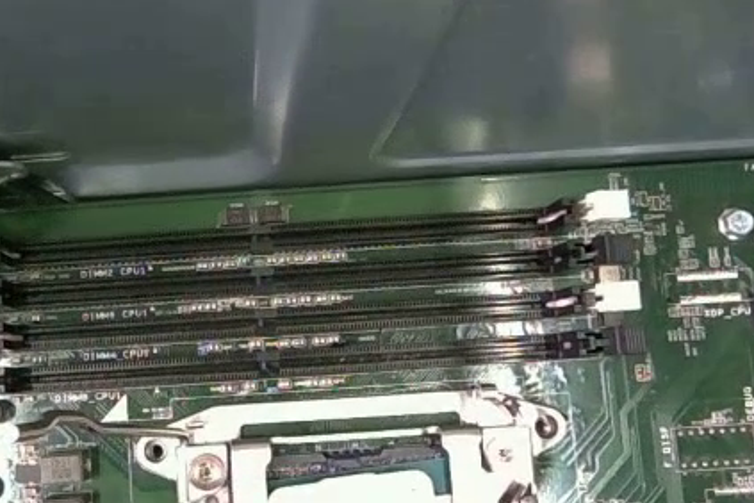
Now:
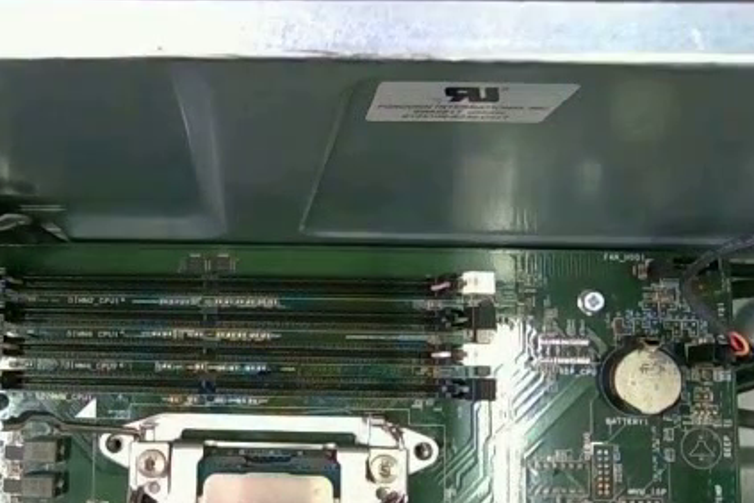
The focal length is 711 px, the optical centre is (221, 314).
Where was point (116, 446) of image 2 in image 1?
[157, 454]
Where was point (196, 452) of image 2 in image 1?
[263, 452]
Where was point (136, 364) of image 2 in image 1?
[174, 348]
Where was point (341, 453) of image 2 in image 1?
[446, 438]
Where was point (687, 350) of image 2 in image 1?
out of view
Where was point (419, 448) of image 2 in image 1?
[541, 423]
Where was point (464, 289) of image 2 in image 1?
[588, 216]
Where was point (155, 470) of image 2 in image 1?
[212, 479]
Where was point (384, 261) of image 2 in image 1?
[475, 193]
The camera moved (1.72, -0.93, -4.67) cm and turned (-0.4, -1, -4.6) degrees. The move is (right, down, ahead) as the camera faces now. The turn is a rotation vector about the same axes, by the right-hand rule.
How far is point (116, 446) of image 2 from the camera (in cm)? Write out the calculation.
Match in image 1: (157, 454)
Lens distortion: small
Without the rotation = (157, 454) rotated by (0.4, 1, 4.6) degrees = (159, 444)
Disparity in x = 159 − 116 = 43 px
Pixels from centre = 159 − 221 = -62 px
Depth = (focal length × move right − pixels from centre × move ahead) / disparity = (711 × 1.72 − (-62) × (-4.67)) / 43 = (1222.92 − 289.54) / 43 = 933.38 / 43 = 21.7 cm
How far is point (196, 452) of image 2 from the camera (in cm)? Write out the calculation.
Match in image 1: (263, 452)
Lens distortion: small
Without the rotation = (263, 452) rotated by (0.4, 1, 4.6) degrees = (264, 450)
Disparity in x = 264 − 196 = 68 px
Pixels from centre = 264 − 221 = 43 px
Depth = (focal length × move right − pixels from centre × move ahead) / disparity = (711 × 1.72 − 43 × (-4.67)) / 68 = (1222.92 − (-200.81)) / 68 = 1423.73 / 68 = 20.9 cm
